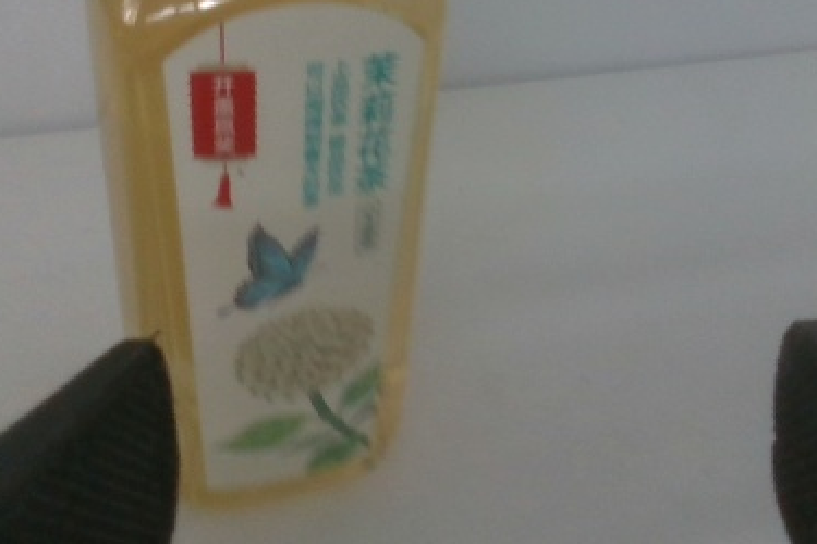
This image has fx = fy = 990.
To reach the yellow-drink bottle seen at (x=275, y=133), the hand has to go left.
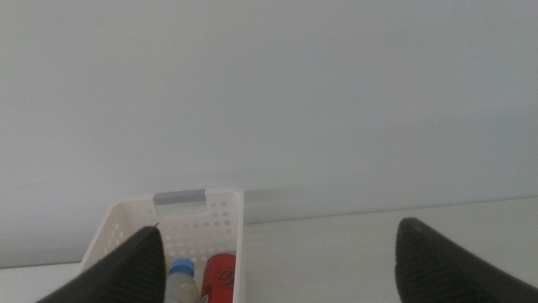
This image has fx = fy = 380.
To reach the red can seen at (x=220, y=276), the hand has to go left.
